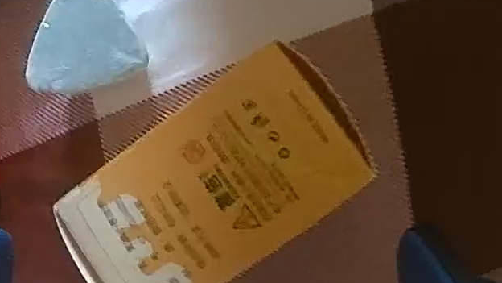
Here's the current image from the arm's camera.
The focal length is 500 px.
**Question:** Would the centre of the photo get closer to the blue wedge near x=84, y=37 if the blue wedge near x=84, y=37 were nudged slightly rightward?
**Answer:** yes

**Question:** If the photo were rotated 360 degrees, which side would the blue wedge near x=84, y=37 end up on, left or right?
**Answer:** left

